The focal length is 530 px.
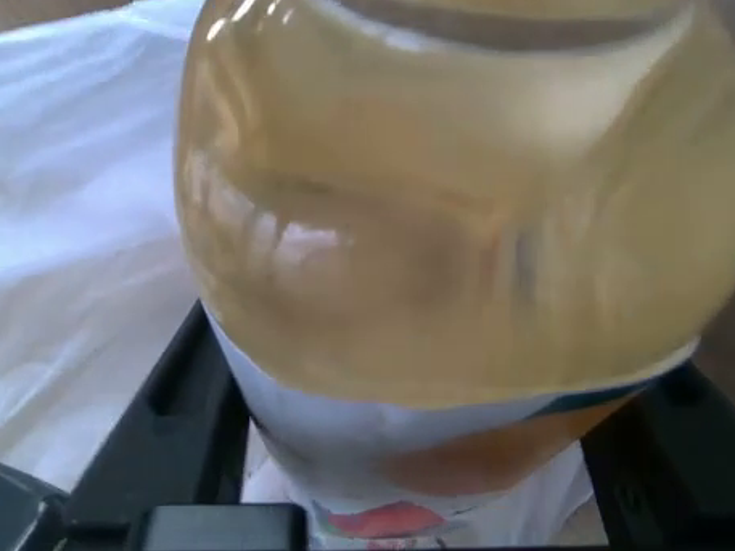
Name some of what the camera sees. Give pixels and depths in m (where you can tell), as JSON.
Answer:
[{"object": "bottle", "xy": [465, 233]}, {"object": "bag", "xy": [0, 233], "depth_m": 0.199}]

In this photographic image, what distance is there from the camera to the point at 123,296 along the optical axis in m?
0.23

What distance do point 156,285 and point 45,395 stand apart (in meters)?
0.06

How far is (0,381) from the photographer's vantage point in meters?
0.21

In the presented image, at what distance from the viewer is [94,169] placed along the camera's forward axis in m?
0.20

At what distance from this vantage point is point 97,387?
8.14 inches

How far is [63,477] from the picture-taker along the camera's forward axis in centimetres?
18.6

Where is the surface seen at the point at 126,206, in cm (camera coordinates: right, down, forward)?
(-9.7, -2.8, 20.7)

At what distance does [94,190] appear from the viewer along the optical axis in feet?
0.66

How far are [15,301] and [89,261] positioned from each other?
3.4 centimetres

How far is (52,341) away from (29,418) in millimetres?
33

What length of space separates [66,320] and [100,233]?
0.04 m

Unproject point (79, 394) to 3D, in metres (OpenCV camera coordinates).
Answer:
(-0.115, 0.048, 0.205)

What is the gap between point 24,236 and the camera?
20.3 cm

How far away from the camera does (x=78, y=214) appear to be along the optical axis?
20.4 cm
